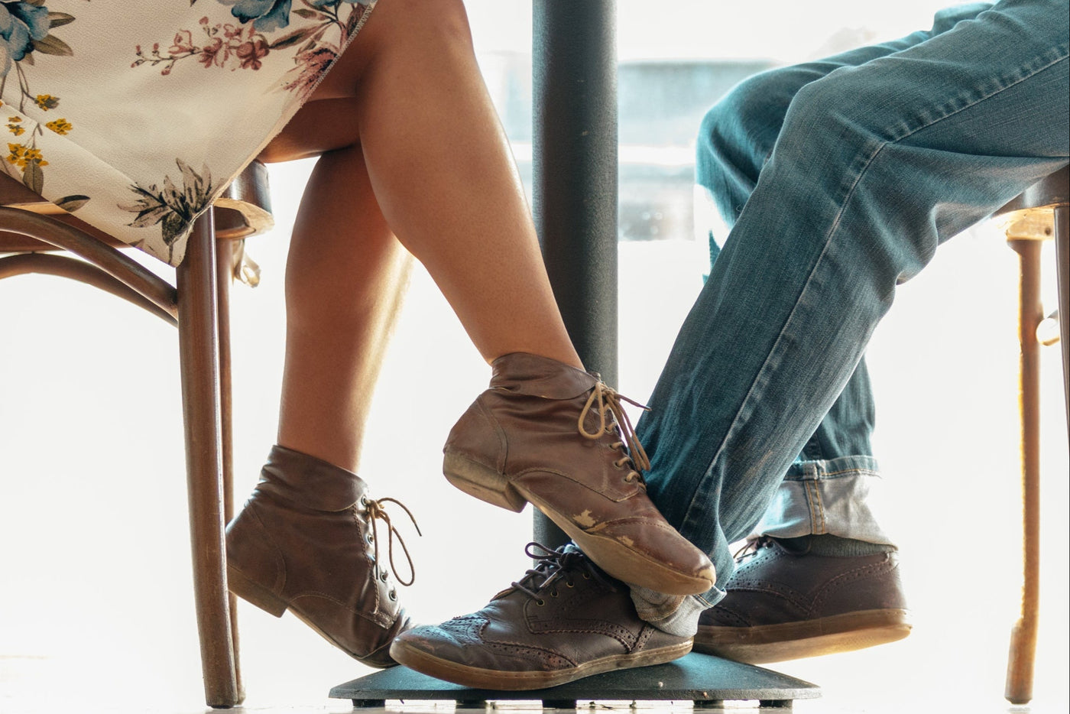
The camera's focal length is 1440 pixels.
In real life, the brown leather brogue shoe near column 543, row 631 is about 0.8 feet long.
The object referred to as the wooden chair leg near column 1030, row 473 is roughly 1.6 feet long.
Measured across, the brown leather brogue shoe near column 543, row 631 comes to 0.4 feet.
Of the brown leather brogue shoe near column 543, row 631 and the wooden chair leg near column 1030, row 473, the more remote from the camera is the wooden chair leg.
